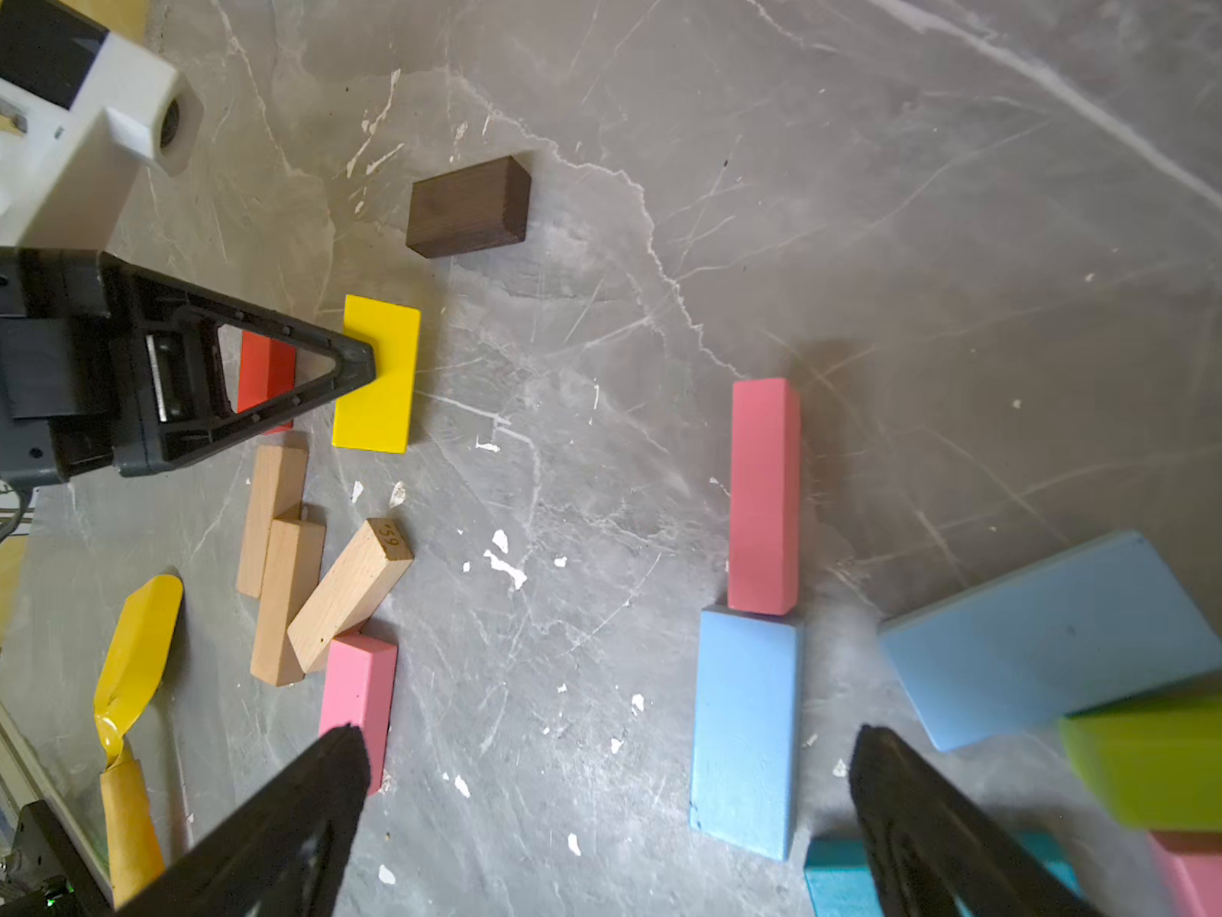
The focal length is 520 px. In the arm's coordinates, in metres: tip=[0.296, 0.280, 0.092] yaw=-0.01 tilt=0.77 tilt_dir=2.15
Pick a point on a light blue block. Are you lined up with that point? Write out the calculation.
Light blue block: pixel (744, 731)
Spot straight below the gripper: (709, 677)
Offset right in the image ~ 0.010 m
Offset up in the image ~ -0.013 m
Image right, in the arm's axes = (cos(yaw), sin(yaw)) = (cos(-0.01), sin(-0.01)) = (1.000, -0.010)
Image up, in the arm's axes = (-sin(yaw), cos(yaw)) = (0.010, 1.000)
Move = offset right * image right + offset up * image up = 0.010 * (1.000, -0.010) + (-0.013) * (0.010, 1.000) = (0.010, -0.013) m
Goal = tip + move = (0.296, 0.280) + (0.010, -0.013) = (0.306, 0.267) m
Length of the move = sqrt(0.010**2 + (-0.013)**2) = 0.016 m
Lined up (within 0.02 m)? 0.016 < 0.02, so yes
